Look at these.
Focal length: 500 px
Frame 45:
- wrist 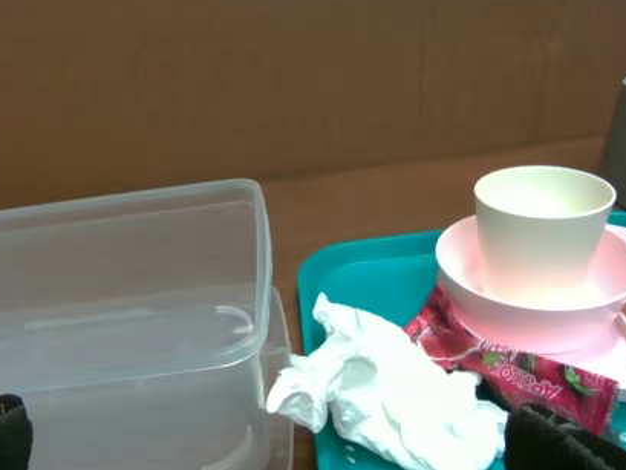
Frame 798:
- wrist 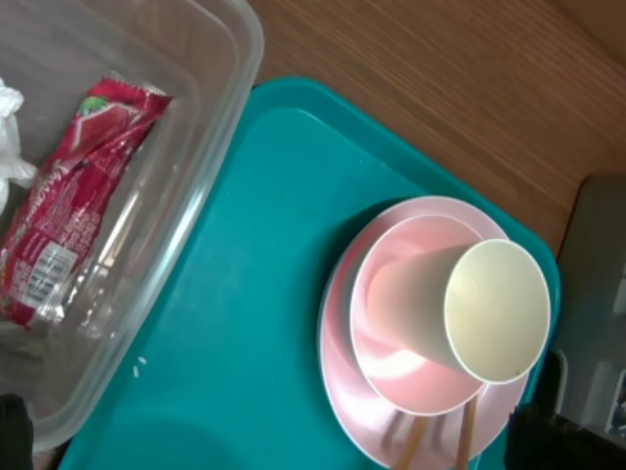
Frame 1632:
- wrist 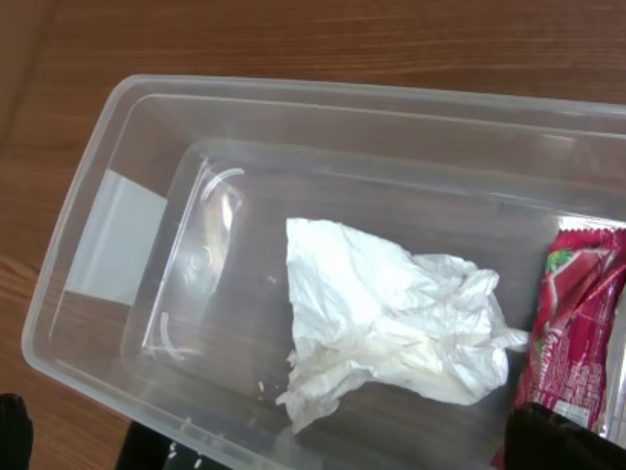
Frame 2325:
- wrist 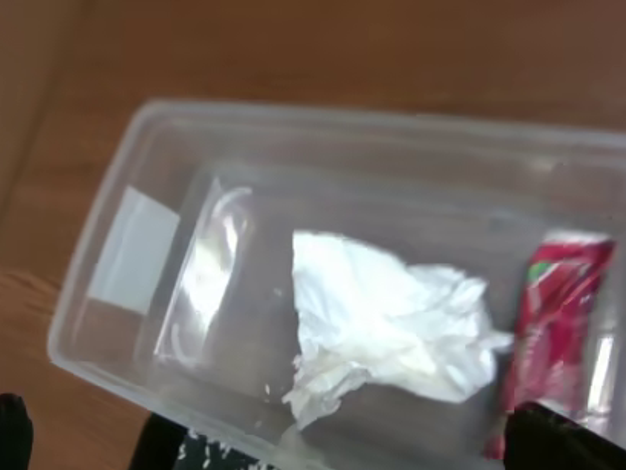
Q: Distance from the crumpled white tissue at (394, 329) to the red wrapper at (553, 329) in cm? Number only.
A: 9
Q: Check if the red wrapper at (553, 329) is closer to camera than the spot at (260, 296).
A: Yes.
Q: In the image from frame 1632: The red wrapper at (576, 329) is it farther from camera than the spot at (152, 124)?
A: No.
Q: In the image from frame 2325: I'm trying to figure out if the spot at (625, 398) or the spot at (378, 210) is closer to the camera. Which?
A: spot at (625, 398)
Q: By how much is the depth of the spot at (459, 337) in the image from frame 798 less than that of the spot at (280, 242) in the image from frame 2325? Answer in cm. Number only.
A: 13
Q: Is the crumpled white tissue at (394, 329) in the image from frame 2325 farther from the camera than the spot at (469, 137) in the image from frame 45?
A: No.
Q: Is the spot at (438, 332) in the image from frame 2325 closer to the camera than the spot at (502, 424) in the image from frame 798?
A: Yes.
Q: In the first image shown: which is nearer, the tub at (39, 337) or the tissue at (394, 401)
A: tissue
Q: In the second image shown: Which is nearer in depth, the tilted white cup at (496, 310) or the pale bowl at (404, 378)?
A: tilted white cup
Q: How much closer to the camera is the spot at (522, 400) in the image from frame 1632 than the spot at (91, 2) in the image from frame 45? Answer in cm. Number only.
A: 25
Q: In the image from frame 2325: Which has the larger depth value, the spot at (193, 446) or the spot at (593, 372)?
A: spot at (193, 446)
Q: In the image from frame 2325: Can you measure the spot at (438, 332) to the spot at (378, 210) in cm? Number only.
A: 11
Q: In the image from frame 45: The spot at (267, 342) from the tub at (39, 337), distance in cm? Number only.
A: 25
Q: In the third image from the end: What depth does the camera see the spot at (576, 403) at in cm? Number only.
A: 37
